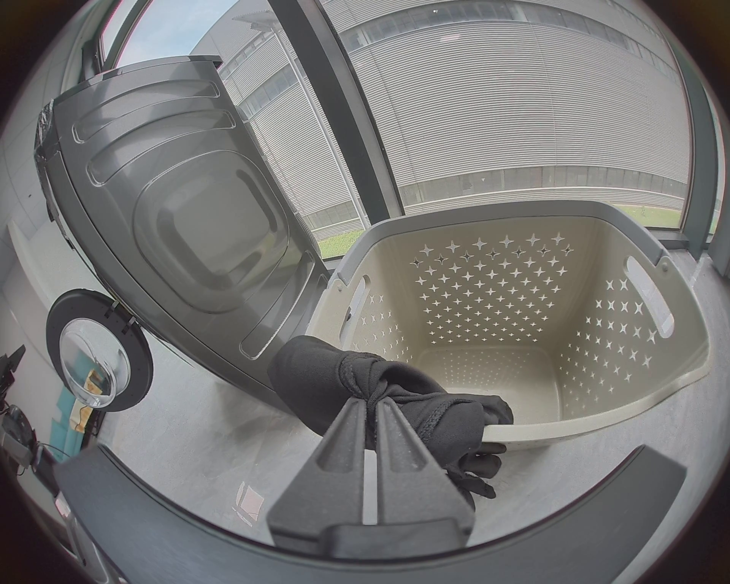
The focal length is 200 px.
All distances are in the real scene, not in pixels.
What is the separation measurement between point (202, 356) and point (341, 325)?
0.764ft

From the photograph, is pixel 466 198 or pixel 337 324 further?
pixel 466 198

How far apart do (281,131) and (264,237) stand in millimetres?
479

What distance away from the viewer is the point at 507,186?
1.588 ft

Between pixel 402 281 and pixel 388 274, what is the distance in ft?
0.105

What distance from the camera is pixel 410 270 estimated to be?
1.054ft

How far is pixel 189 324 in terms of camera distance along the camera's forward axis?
0.758 feet

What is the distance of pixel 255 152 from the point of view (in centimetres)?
34.2

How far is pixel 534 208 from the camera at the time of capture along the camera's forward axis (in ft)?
0.658

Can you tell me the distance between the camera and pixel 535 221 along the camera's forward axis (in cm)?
21.0

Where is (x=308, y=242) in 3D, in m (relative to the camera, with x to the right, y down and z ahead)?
(-0.148, -0.129, 0.502)

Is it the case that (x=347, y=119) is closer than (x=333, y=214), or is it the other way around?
(x=347, y=119)

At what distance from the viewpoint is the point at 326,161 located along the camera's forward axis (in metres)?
0.590

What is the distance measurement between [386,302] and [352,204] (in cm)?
51.4

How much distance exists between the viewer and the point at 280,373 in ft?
0.387

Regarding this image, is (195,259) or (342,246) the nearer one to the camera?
(195,259)

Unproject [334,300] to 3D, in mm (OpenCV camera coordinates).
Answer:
(-34, 10, 221)

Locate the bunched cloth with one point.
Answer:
(411, 403)
